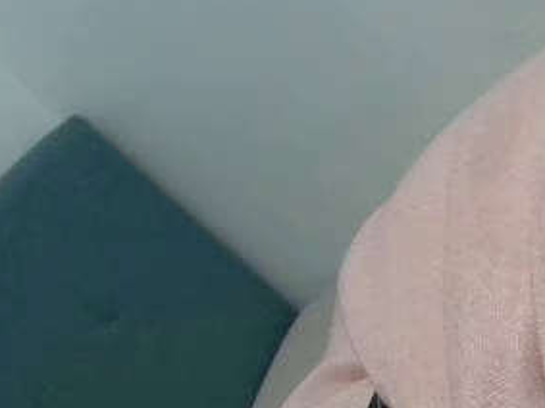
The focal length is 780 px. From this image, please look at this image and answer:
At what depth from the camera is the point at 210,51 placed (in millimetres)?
921

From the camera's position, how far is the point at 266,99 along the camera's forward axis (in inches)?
36.56

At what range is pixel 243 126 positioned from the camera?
3.175 ft

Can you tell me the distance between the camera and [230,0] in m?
0.876

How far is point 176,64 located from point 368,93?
0.780 ft

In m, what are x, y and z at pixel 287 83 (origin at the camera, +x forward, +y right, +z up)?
(0.904, 0.020, 0.136)

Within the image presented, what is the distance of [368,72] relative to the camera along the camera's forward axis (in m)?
0.854

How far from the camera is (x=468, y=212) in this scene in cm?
9.2

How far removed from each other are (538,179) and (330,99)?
815 millimetres

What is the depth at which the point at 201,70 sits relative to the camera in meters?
0.943

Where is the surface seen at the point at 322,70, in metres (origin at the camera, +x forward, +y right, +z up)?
(0.875, 0.058, 0.147)

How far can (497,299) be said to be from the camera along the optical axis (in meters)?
0.077

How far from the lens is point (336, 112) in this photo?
35.37 inches

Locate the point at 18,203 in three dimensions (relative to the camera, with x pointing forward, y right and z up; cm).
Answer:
(101.3, -31.0, -0.1)
